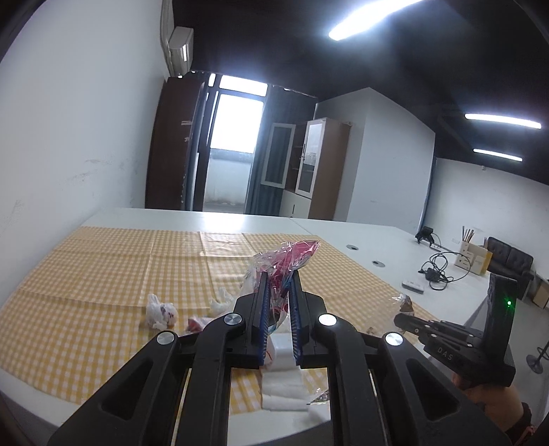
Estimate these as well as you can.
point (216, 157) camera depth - 3.65 meters
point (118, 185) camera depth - 1.29 meters
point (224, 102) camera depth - 3.31 meters
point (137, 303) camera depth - 0.40 meters
